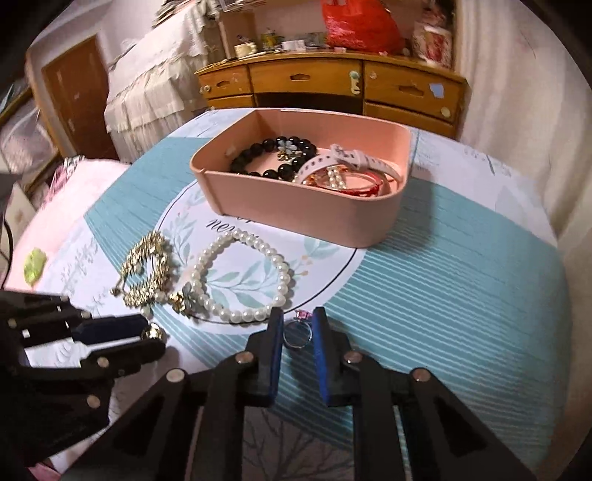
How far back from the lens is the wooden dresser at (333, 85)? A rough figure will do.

649 mm.

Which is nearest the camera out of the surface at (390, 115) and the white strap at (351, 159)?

The white strap at (351, 159).

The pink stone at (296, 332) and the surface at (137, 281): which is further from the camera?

The surface at (137, 281).

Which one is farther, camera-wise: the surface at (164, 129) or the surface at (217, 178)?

The surface at (164, 129).

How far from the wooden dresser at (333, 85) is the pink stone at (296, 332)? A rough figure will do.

854 mm.

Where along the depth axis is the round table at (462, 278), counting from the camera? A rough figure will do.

130 mm.

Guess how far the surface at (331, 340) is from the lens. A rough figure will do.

92 mm.

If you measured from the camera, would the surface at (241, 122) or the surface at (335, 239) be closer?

The surface at (335, 239).

